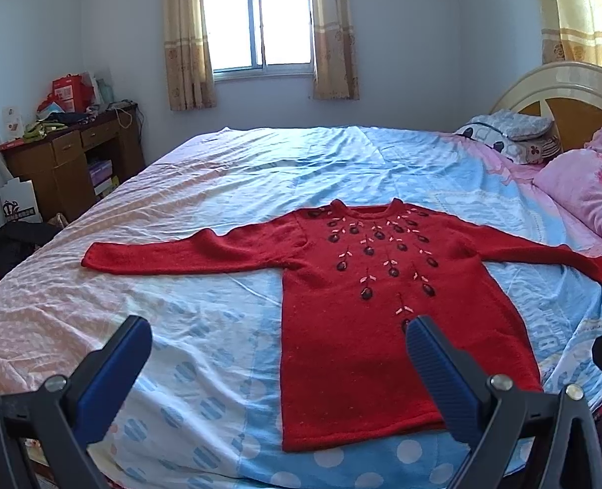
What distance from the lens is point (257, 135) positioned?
141.0 centimetres

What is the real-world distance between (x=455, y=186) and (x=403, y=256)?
1.460ft

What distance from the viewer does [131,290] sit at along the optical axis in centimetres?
42.9

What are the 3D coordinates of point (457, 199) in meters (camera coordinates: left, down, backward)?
(-0.413, -0.114, -0.723)

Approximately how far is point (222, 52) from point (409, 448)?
2.614 m

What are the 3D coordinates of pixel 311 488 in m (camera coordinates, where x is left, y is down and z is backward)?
(-0.017, 0.240, -0.229)

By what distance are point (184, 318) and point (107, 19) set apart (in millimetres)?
2909

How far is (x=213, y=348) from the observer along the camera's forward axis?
0.358 metres

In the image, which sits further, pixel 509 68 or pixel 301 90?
pixel 301 90

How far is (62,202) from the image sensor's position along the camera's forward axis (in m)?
1.421

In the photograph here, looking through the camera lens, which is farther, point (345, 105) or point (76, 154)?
point (345, 105)

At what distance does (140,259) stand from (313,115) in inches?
81.04

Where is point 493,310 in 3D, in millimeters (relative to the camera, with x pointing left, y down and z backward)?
(-286, 100, -381)

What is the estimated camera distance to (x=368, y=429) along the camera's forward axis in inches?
10.60

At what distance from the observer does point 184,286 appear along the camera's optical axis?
1.490ft

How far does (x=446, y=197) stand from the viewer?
0.732 m

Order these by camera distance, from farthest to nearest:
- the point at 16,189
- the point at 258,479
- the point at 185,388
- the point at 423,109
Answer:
the point at 423,109 > the point at 16,189 > the point at 185,388 > the point at 258,479

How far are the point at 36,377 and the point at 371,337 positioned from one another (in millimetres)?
450

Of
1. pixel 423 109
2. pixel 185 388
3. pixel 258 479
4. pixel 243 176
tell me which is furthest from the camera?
pixel 423 109

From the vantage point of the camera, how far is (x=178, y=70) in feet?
6.388

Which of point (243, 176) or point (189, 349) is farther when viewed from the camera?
point (243, 176)

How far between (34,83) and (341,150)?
232.9 cm

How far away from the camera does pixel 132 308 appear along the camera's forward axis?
15.56 inches
